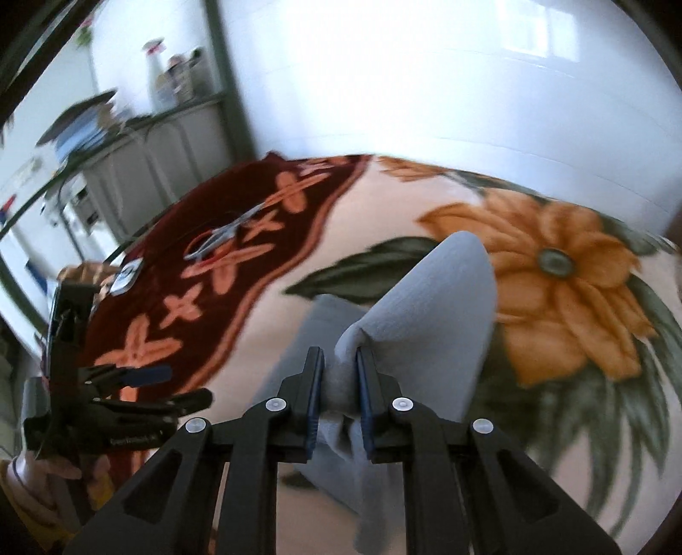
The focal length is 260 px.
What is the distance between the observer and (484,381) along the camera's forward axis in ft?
0.727

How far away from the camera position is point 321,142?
0.724m

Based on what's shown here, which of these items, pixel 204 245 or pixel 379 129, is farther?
pixel 379 129

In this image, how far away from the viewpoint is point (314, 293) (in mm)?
356

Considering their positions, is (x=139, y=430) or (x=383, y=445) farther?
(x=139, y=430)

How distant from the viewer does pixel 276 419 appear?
73 millimetres

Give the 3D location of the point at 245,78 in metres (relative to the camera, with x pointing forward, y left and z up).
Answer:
(0.621, 0.315, 0.687)

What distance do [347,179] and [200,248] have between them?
351 mm

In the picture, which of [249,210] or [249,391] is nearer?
[249,391]

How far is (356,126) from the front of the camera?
0.645 meters

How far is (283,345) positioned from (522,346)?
0.914 feet

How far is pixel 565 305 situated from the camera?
11.03 inches

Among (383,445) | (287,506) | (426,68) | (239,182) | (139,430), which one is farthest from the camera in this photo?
(239,182)

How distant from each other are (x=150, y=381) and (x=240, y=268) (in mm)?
258

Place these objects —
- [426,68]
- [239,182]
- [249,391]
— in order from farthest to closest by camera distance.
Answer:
[239,182], [426,68], [249,391]

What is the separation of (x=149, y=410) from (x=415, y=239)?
0.423m

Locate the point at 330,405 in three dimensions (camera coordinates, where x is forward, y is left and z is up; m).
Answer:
(0.103, 0.005, -0.050)

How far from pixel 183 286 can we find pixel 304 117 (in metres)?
0.608

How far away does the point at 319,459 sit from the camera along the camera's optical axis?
0.188m

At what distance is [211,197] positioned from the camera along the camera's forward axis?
22.62 inches

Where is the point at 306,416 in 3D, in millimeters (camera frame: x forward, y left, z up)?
(75, 11, -41)

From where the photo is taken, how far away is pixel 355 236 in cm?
45.0

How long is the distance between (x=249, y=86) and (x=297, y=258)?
688mm
